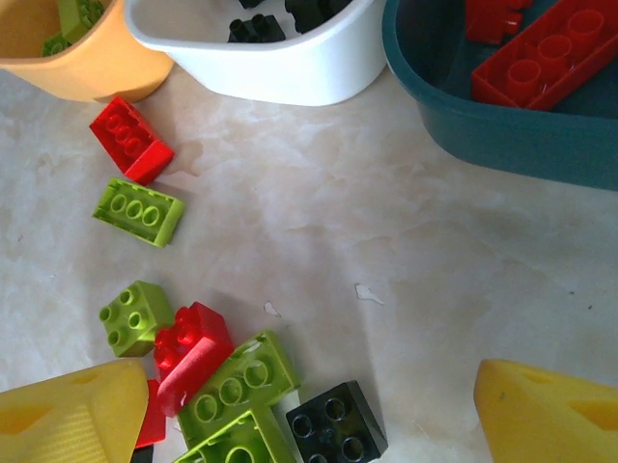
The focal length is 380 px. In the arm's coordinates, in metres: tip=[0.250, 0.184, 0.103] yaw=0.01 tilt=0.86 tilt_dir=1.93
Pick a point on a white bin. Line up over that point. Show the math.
White bin: at (319, 68)
Spot straight below the gripper: (385, 375)
Gap right in the picture: about -0.012 m
Gap up in the picture: about 0.141 m
Picture right, in the arm's axes = (cos(yaw), sin(yaw)) = (cos(0.01), sin(0.01)) = (1.000, 0.010)
Picture up, in the arm's axes = (-sin(yaw), cos(yaw)) = (-0.010, 1.000)
Move = gap right * picture right + gap up * picture up = -0.012 * (1.000, 0.010) + 0.141 * (-0.010, 1.000) = (-0.013, 0.141) m
New position = tip + move = (0.250, 0.184) + (-0.013, 0.141) = (0.237, 0.325) m
Length of the move = sqrt((-0.013)^2 + 0.141^2) = 0.142 m
Lined up to begin with (within 0.02 m)? 0.142 >= 0.02, so no
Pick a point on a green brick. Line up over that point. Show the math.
Green brick: at (140, 313)
Spot straight below the gripper: (385, 375)
Gap right in the picture: about -0.126 m
Gap up in the picture: about 0.033 m
Picture right, in the arm's axes = (cos(yaw), sin(yaw)) = (cos(0.01), sin(0.01)) = (1.000, 0.010)
Picture up, in the arm's axes = (-sin(yaw), cos(yaw)) = (-0.010, 1.000)
Move = gap right * picture right + gap up * picture up = -0.126 * (1.000, 0.010) + 0.033 * (-0.010, 1.000) = (-0.126, 0.032) m
New position = tip + move = (0.250, 0.184) + (-0.126, 0.032) = (0.124, 0.216) m
Length of the move = sqrt((-0.126)^2 + 0.032^2) = 0.130 m
Lined up to begin with (within 0.02 m)? 0.130 >= 0.02, so no
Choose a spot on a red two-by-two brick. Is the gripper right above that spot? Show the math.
Red two-by-two brick: at (127, 137)
Spot straight below the gripper: (385, 375)
Gap right in the picture: about -0.155 m
Gap up in the picture: about 0.152 m
Picture right, in the arm's axes = (cos(yaw), sin(yaw)) = (cos(0.01), sin(0.01)) = (1.000, 0.010)
Picture up, in the arm's axes = (-sin(yaw), cos(yaw)) = (-0.010, 1.000)
Move = gap right * picture right + gap up * picture up = -0.155 * (1.000, 0.010) + 0.152 * (-0.010, 1.000) = (-0.157, 0.150) m
New position = tip + move = (0.250, 0.184) + (-0.157, 0.150) = (0.093, 0.334) m
Length of the move = sqrt((-0.157)^2 + 0.150^2) = 0.217 m
Lined up (within 0.02 m)? 0.217 >= 0.02, so no
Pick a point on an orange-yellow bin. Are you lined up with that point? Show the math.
Orange-yellow bin: at (103, 67)
Spot straight below the gripper: (385, 375)
Gap right in the picture: about -0.159 m
Gap up in the picture: about 0.192 m
Picture right, in the arm's axes = (cos(yaw), sin(yaw)) = (cos(0.01), sin(0.01)) = (1.000, 0.010)
Picture up, in the arm's axes = (-sin(yaw), cos(yaw)) = (-0.010, 1.000)
Move = gap right * picture right + gap up * picture up = -0.159 * (1.000, 0.010) + 0.192 * (-0.010, 1.000) = (-0.161, 0.190) m
New position = tip + move = (0.250, 0.184) + (-0.161, 0.190) = (0.089, 0.374) m
Length of the move = sqrt((-0.161)^2 + 0.190^2) = 0.249 m
Lined up (within 0.02 m)? 0.249 >= 0.02, so no
